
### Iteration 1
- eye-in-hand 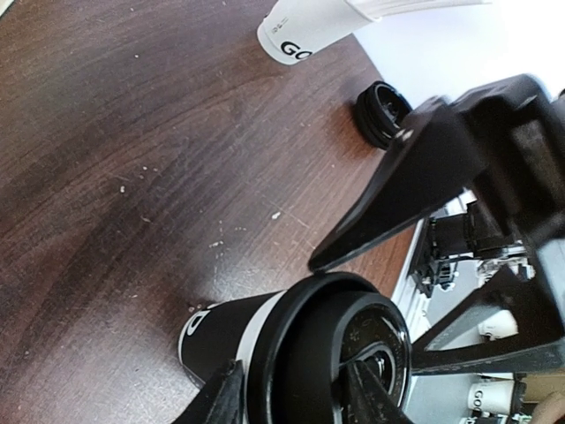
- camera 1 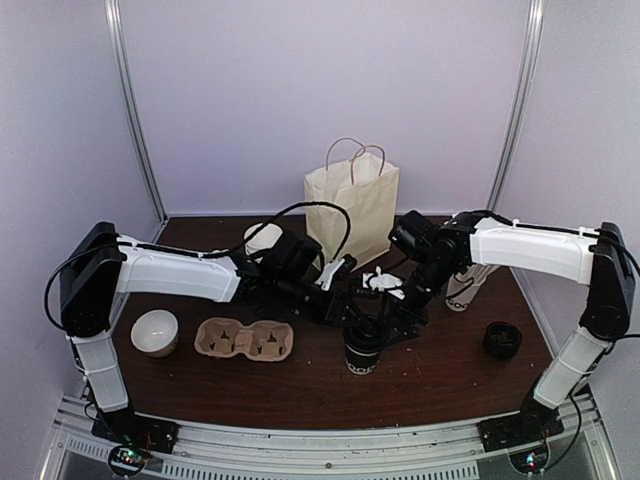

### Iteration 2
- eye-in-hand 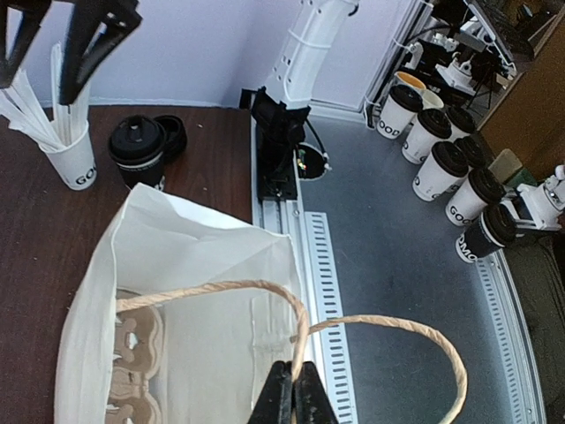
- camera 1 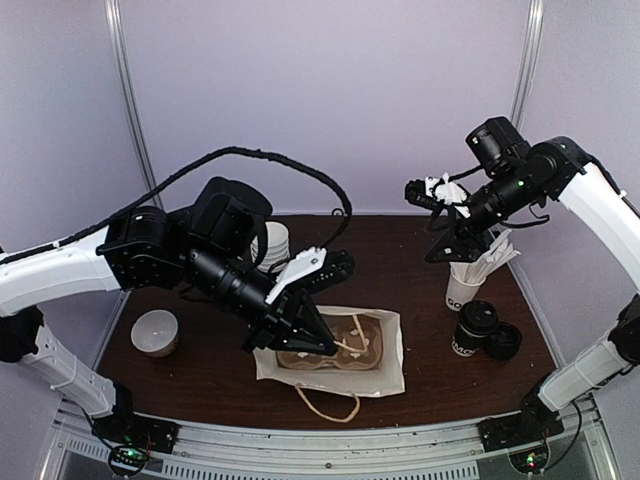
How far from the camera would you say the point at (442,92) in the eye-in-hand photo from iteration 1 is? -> Around 18.5 inches.
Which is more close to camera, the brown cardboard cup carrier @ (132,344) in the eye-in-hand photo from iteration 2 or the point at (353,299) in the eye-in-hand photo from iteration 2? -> The brown cardboard cup carrier @ (132,344) in the eye-in-hand photo from iteration 2.
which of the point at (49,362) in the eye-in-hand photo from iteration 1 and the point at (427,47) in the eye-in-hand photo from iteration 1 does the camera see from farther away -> The point at (427,47) in the eye-in-hand photo from iteration 1.
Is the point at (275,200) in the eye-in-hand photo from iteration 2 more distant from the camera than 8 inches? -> Yep.
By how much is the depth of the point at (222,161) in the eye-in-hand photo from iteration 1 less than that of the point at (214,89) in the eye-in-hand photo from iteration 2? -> 16.5 inches.
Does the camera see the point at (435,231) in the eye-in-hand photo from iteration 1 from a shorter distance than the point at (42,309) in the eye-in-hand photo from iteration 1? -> Nope.
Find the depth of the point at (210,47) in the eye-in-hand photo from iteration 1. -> Around 9.2 inches.
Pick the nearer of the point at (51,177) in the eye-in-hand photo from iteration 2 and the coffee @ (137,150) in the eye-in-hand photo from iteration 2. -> The coffee @ (137,150) in the eye-in-hand photo from iteration 2.
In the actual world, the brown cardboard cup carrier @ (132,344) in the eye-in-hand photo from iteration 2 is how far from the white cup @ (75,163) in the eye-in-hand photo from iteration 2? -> Around 11.3 inches.
